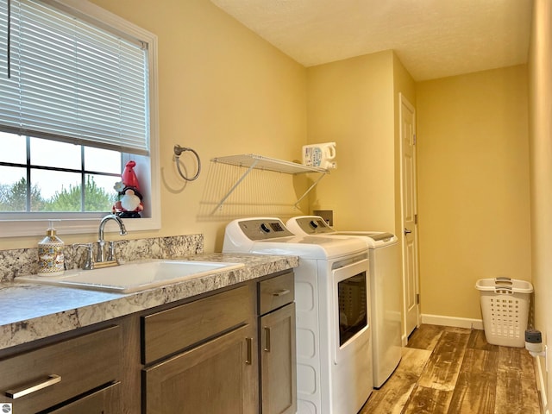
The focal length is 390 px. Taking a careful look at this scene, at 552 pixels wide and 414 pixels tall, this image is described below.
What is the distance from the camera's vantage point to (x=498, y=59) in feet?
10.8

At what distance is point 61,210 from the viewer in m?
1.64

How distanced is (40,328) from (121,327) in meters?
0.23

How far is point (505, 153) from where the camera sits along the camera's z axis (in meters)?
3.49

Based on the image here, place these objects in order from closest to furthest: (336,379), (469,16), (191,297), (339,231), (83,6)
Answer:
(191,297) < (83,6) < (336,379) < (469,16) < (339,231)

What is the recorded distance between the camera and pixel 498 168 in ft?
11.5

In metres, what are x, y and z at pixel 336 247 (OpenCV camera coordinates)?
(0.30, 0.20, 1.95)

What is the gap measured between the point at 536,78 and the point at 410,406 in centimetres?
208

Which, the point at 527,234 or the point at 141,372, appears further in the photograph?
the point at 527,234

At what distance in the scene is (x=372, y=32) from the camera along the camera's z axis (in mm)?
2742

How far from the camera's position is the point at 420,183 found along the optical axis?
385 centimetres

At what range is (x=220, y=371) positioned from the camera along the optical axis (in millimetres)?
1383

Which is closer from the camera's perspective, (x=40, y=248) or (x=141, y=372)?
(x=141, y=372)

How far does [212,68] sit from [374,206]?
161 centimetres

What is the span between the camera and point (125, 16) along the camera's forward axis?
1.78m

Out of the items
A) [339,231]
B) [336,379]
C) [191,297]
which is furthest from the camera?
[339,231]

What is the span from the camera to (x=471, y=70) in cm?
355

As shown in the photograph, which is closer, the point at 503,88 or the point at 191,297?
the point at 191,297

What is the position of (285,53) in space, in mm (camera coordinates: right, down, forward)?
(78, -1208, 3109)

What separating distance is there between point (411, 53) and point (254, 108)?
1.40m

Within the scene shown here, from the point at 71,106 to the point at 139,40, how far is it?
0.50 metres

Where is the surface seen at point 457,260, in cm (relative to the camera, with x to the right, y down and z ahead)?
(170, 50, 369)

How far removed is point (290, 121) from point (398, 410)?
2149 millimetres
